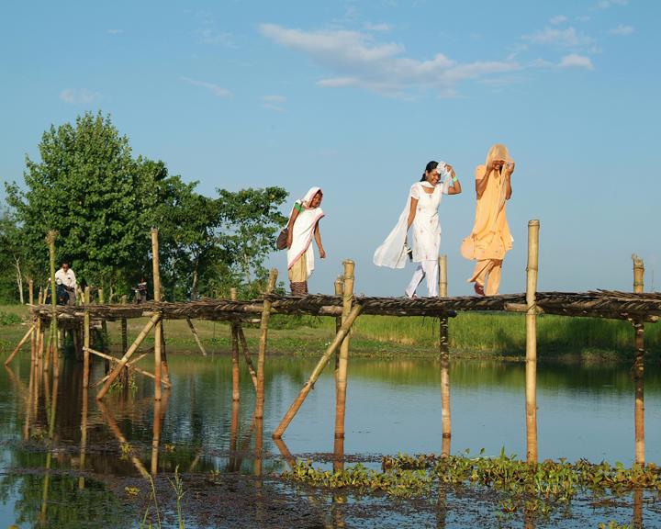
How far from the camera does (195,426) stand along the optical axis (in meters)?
16.9

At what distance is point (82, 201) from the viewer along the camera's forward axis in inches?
1336

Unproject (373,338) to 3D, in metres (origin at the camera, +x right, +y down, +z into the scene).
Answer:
(1.79, 3.10, 40.16)

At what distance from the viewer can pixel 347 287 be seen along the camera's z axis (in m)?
14.0

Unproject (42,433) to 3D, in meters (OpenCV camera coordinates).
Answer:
(-4.58, 2.70, 15.27)

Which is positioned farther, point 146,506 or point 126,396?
point 126,396

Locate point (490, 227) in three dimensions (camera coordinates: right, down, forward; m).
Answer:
(2.26, -0.53, 13.54)

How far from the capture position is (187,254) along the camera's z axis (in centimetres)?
4428

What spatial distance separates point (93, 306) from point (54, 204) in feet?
44.1

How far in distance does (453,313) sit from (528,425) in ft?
9.46

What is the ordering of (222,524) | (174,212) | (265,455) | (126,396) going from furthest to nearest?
(174,212) > (126,396) > (265,455) > (222,524)

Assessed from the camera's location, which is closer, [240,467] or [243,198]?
[240,467]

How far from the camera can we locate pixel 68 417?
57.0ft

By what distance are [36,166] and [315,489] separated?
2621 centimetres

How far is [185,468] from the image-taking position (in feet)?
41.8

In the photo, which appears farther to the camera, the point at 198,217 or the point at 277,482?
the point at 198,217

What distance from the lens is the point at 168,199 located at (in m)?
43.9

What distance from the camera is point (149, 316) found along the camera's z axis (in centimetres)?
1902

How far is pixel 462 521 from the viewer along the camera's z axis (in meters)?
9.92

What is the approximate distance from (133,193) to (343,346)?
2312 centimetres

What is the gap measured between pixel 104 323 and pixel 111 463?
55.1 feet

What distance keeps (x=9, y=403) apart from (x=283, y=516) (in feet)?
36.0

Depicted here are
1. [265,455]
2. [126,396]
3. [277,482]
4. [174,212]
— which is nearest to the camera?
[277,482]
